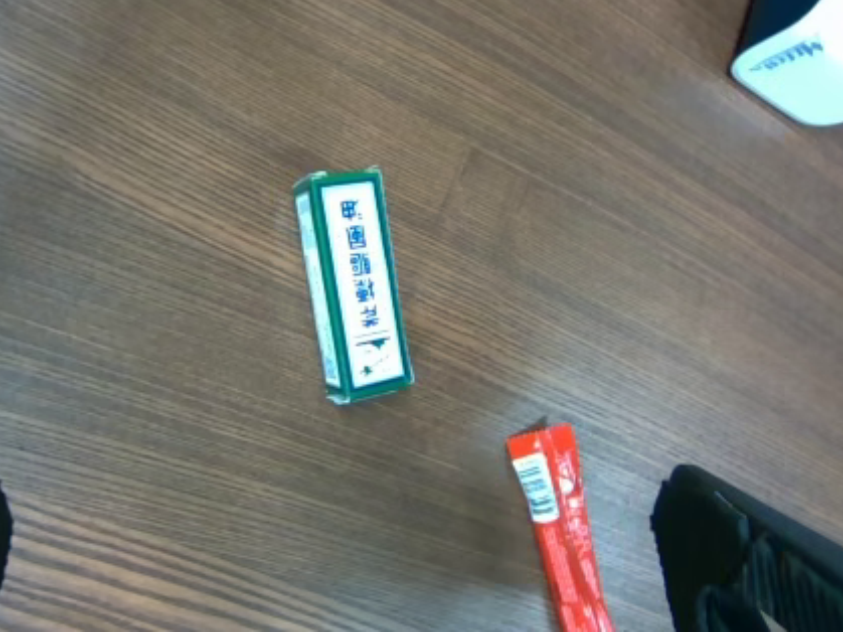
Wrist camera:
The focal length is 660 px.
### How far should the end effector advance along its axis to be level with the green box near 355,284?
Counting only the direction the gripper points, the green box near 355,284 is ahead of the jaw tips by 0.17 meters.

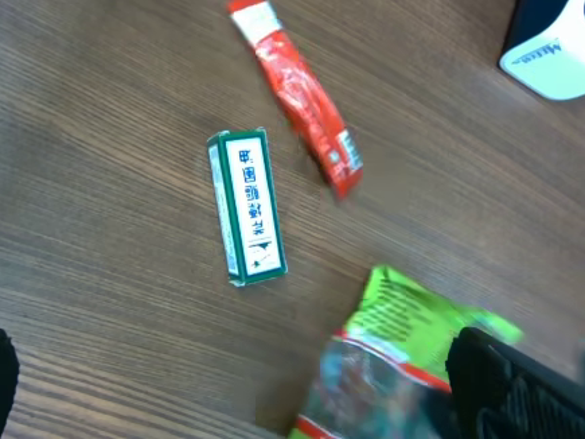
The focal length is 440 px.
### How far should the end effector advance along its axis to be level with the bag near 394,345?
Counting only the direction the gripper points, the bag near 394,345 is ahead of the jaw tips by 0.17 meters.

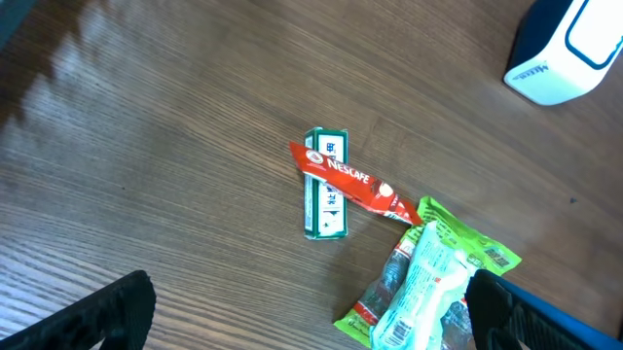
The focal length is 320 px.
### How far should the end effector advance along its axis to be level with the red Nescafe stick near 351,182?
Counting only the direction the gripper points, the red Nescafe stick near 351,182 is ahead of the jaw tips by 0.18 meters.

